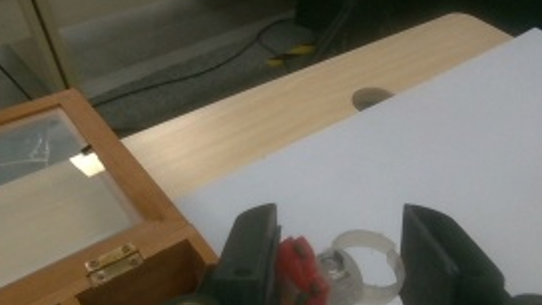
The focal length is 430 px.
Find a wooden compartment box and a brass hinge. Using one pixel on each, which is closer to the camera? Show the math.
Wooden compartment box: pixel (36, 248), depth ≈ 27.1 cm
Brass hinge: pixel (114, 262), depth ≈ 21.0 cm
Comparison: 21.0 < 27.1
Closer to the camera: brass hinge
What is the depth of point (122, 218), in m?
0.251
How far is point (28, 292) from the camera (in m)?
0.197
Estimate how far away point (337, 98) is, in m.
0.422
